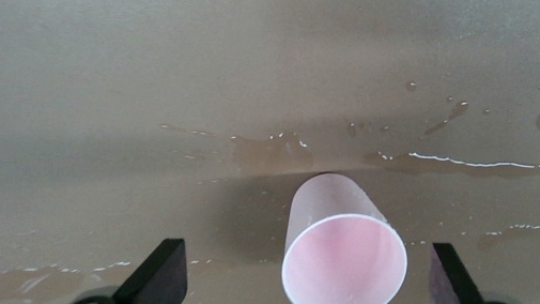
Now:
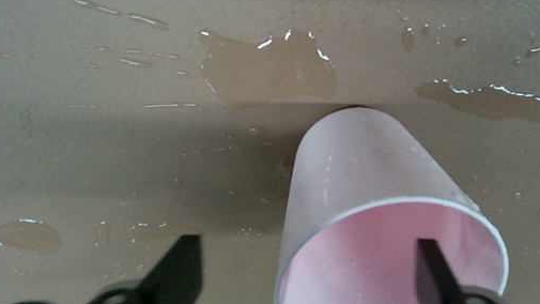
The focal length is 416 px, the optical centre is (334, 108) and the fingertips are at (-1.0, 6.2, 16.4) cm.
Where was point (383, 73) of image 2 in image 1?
[339, 151]
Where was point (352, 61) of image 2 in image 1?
[320, 146]
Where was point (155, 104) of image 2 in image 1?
[205, 181]
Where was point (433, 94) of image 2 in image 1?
[372, 162]
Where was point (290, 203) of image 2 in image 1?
[288, 231]
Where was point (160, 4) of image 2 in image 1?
[209, 124]
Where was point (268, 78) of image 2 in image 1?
[272, 160]
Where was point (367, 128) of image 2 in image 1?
[329, 184]
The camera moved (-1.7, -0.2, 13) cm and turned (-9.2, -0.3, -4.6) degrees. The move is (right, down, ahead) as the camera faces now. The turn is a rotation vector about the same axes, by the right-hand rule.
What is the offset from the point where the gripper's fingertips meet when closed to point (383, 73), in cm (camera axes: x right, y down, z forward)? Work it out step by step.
In image 1: (339, 151)
Lens distortion: small
Without the rotation = (339, 151) rotated by (9.2, 0.3, 4.6) degrees = (340, 84)
Disparity in x = 340 - 383 = -43 px
Pixels from centre = 340 - 334 = 6 px
Depth = (focal length × move right - pixels from centre × move ahead) / disparity = (416 × (-1.7) - 6 × 13) / (-43) = (-707.2 - 78) / (-43) = -785.2 / (-43) = 18.3 cm
Right of the camera = (x - centre x) × depth / focal length = (383 - 334) × 18.3 / 416 = 2.2 cm
Down from the camera = (y - centre y) × depth / focal length = (73 - 108) × 18.3 / 416 = -1.5 cm
From the fingertips = (right, down, depth) - fingertips = (2.2, -1.5, 18.3) - (-1.0, 6.2, 16.4) = (3.2, -7.7, 1.9) cm
Is that point where the fingertips would close? no
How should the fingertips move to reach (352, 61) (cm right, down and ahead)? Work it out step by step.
In image 1: (320, 146)
Lens distortion: small
Without the rotation = (320, 146) rotated by (9.2, 0.3, 4.6) degrees = (322, 78)
Disparity in x = 322 - 352 = -30 px
Pixels from centre = 322 - 334 = -12 px
Depth = (focal length × move right - pixels from centre × move ahead) / disparity = (416 × (-1.7) - (-12) × 13) / (-30) = (-707.2 - (-156)) / (-30) = -551.2 / (-30) = 18.4 cm
Right of the camera = (x - centre x) × depth / focal length = (352 - 334) × 18.4 / 416 = 0.8 cm
Down from the camera = (y - centre y) × depth / focal length = (61 - 108) × 18.4 / 416 = -2.1 cm
From the fingertips = (right, down, depth) - fingertips = (0.8, -2.1, 18.4) - (-1.0, 6.2, 16.4) = (1.8, -8.3, 2.0) cm
Is that point where the fingertips would close? no
